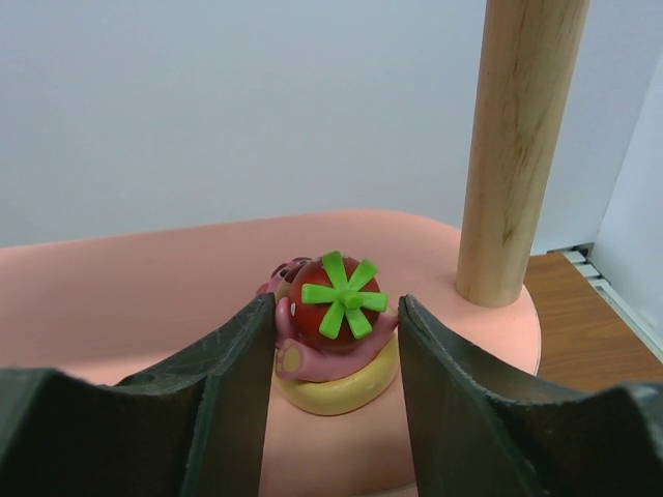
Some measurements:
Which one's further back, pixel column 81, row 107 or pixel column 438, row 455?
pixel column 81, row 107
Could you estimate how far pixel column 296, row 60 is from the camera? (Unit: cm)
37.7
For my depth test, please say which of pixel column 439, row 360 and pixel column 479, row 27 is the farther object.
pixel column 479, row 27
What's the difference between how far pixel column 78, row 44 is and how far pixel column 443, row 286 is from the camera? (Unit: cm)
15.1
dist pixel column 439, row 360 to pixel column 296, row 60? (Unit: cm)
36.1
